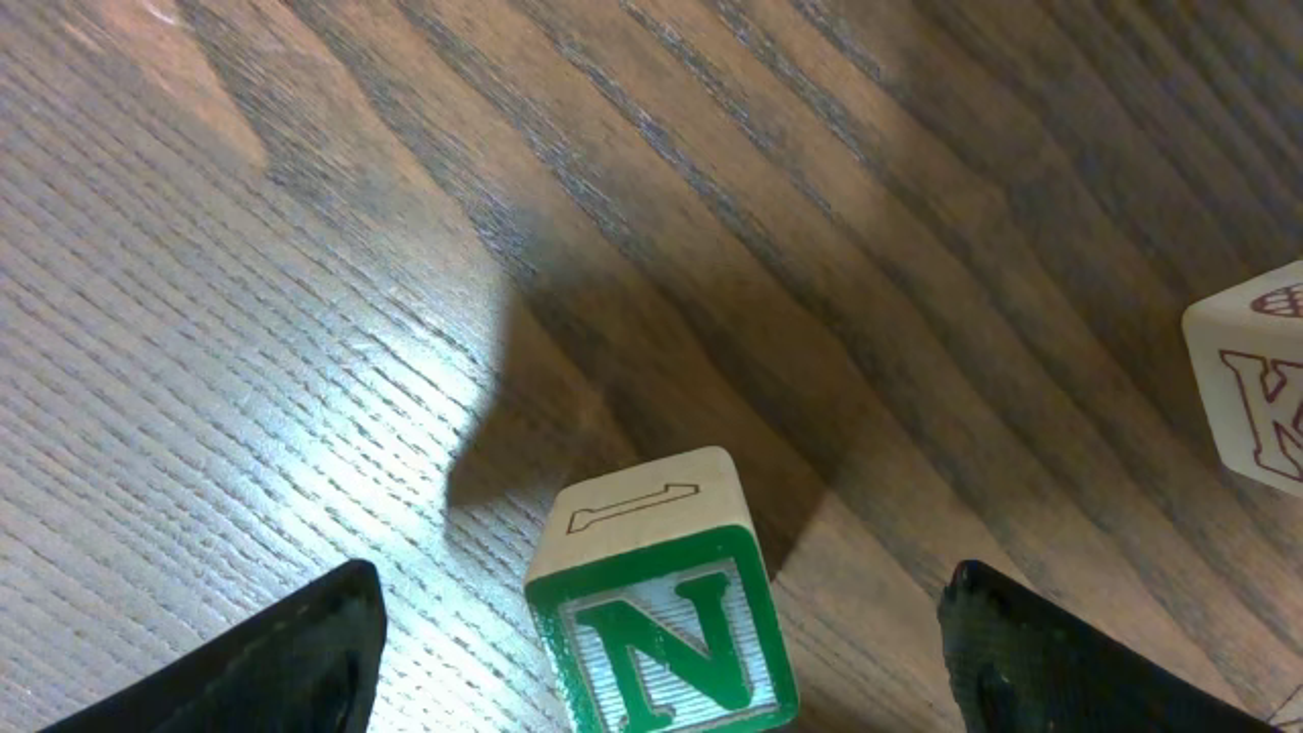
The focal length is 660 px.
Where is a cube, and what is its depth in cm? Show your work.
Pixel: (648, 599)
Endpoints: (545, 642), (766, 579)
Size in the image = √((766 − 545)² + (642 − 579)²) = 230 px
Physical size ≈ 2.9 cm
Depth = focal length × physical size / size in the image = 660 × 2.9 / 230 = 8.3 cm
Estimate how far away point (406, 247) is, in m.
0.103
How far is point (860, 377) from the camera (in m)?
0.106
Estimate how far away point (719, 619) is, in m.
0.081
